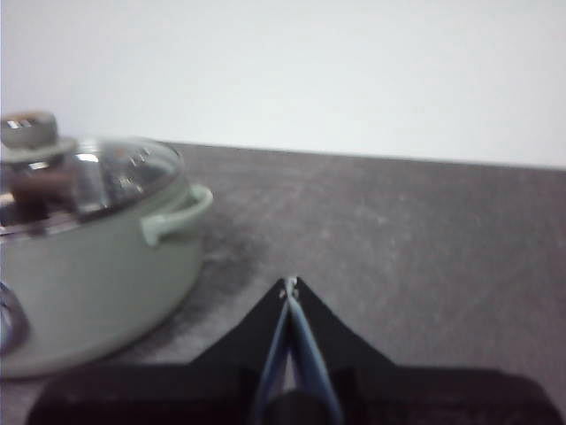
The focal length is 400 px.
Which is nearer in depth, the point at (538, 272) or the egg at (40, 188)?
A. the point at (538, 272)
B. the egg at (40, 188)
B. the egg at (40, 188)
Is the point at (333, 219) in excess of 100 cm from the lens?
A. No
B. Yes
A. No
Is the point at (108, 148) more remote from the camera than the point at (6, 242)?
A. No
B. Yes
B. Yes
